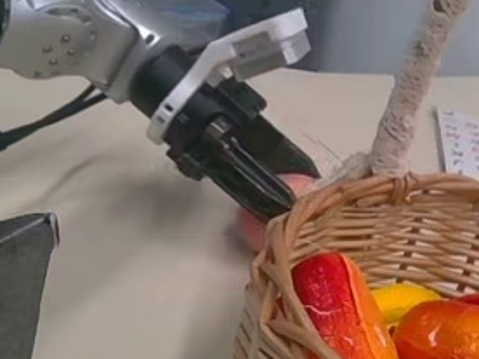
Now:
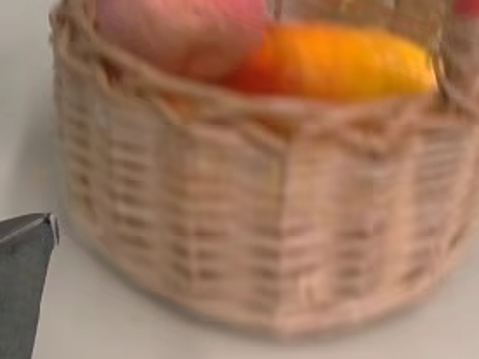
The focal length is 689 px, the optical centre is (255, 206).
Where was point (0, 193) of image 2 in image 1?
out of view
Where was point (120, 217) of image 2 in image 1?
out of view
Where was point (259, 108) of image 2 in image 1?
out of view
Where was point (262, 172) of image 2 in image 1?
out of view
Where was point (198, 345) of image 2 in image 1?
out of view
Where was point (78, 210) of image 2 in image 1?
out of view
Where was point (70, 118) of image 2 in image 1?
out of view
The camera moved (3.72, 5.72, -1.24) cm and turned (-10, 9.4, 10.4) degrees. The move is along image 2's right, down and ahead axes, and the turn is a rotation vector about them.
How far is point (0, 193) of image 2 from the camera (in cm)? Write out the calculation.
In image 1: out of view, so can't triangulate
Depth: about 32.2 cm
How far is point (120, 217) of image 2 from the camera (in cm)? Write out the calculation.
In image 1: out of view, so can't triangulate
Depth: about 25.2 cm
